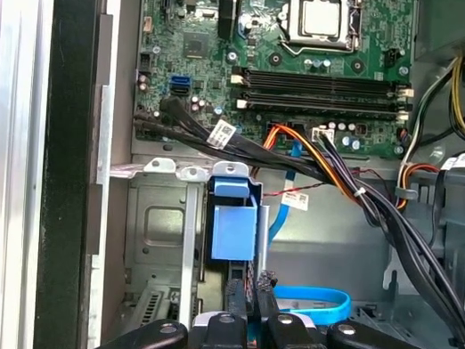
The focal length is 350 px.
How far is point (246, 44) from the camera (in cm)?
31.2
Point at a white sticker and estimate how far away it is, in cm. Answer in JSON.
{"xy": [219, 138], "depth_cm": 24.2}
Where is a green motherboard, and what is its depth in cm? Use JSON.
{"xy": [308, 52], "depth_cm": 31.5}
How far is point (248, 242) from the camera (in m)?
0.173
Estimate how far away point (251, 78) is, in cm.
30.2
